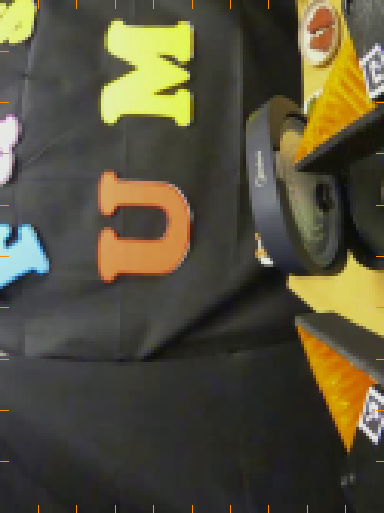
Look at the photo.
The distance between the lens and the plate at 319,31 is 530 mm.
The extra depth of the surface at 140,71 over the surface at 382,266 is 387 mm.
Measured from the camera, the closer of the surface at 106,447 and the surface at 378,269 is the surface at 378,269.
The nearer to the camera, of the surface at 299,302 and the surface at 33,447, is the surface at 33,447.
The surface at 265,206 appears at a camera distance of 278 mm.
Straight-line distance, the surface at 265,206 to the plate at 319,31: 623 mm.
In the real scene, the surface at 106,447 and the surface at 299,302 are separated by 837 mm, point to point.
